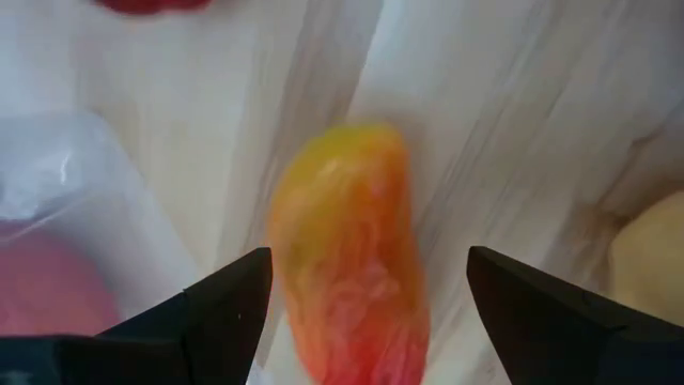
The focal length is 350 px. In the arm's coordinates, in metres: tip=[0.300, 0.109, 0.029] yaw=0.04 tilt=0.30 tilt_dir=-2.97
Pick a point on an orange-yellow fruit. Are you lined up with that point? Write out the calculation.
Orange-yellow fruit: at (347, 257)
Where the gripper would land: (380, 246)
Gap right in the image ~ -0.010 m
Gap up in the image ~ -0.004 m
Image right, in the arm's axes = (cos(yaw), sin(yaw)) = (cos(0.04), sin(0.04)) = (0.999, 0.040)
Image up, in the arm's axes = (-sin(yaw), cos(yaw)) = (-0.040, 0.999)
Move = gap right * image right + gap up * image up = -0.010 * (0.999, 0.040) + (-0.004) * (-0.040, 0.999) = (-0.010, -0.004) m
New position = tip + move = (0.300, 0.109) + (-0.010, -0.004) = (0.290, 0.105) m
Length of the move = sqrt((-0.010)**2 + (-0.004)**2) = 0.011 m
Lined up (within 0.02 m)? 0.011 < 0.02, so yes
